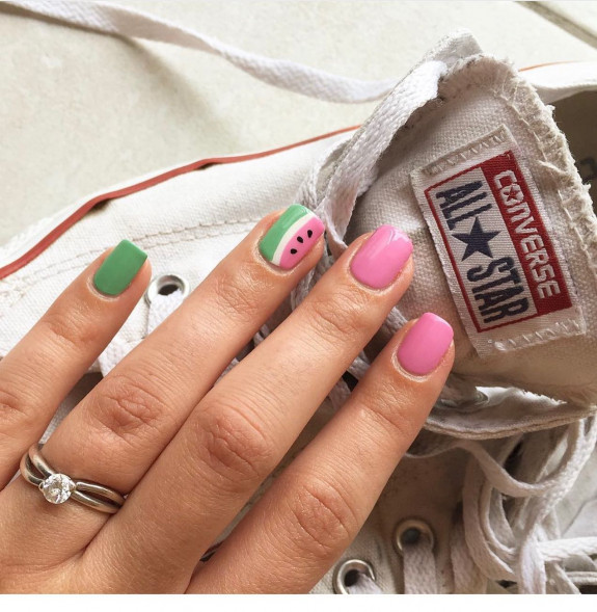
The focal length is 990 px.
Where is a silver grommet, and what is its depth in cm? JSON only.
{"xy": [166, 287], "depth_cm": 22.1}
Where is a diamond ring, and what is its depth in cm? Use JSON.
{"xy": [66, 484], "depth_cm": 17.8}
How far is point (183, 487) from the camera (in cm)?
17.6
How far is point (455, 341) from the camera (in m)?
0.18
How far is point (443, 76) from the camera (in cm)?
18.0
